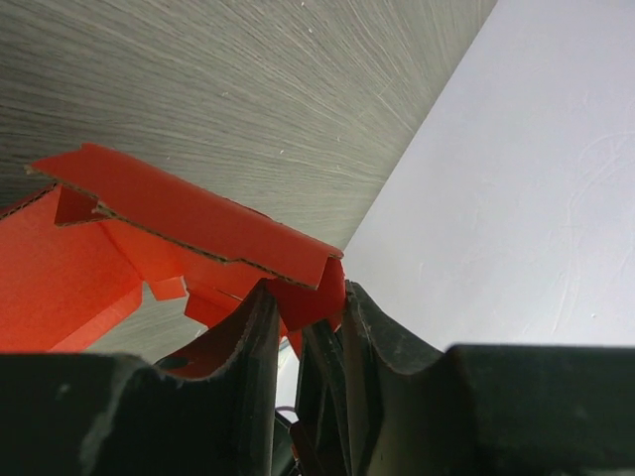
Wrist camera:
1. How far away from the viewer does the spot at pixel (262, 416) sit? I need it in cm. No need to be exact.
Around 9 centimeters.
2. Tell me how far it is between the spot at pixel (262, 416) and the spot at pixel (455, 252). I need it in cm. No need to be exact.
Around 62 centimeters.
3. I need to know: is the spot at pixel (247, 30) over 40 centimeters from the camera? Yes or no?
No.
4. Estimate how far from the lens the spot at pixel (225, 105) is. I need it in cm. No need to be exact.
Around 22 centimeters.
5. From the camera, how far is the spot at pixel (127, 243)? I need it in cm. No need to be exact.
Around 18 centimeters.
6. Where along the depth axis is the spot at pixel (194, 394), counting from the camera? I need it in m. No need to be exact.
Around 0.05 meters.
